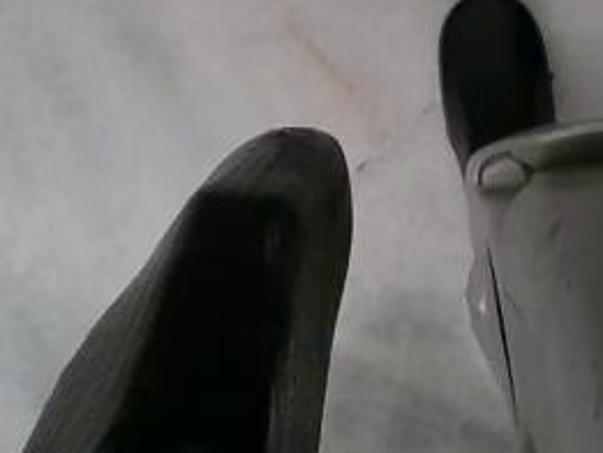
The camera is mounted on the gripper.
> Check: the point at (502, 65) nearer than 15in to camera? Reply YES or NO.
NO.
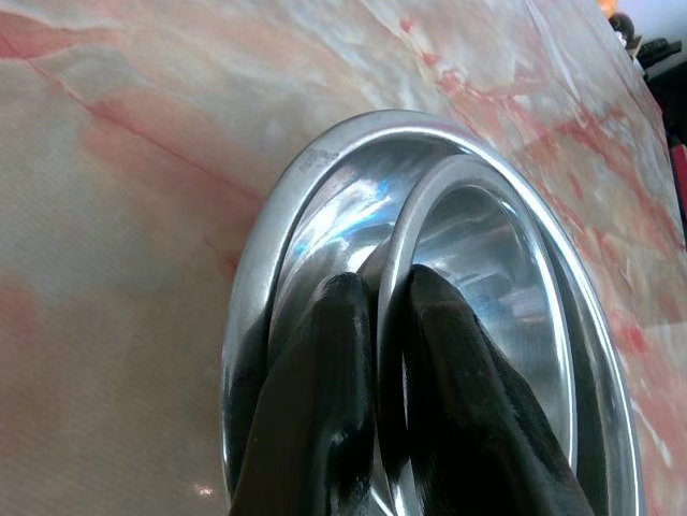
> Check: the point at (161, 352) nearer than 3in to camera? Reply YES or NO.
NO.
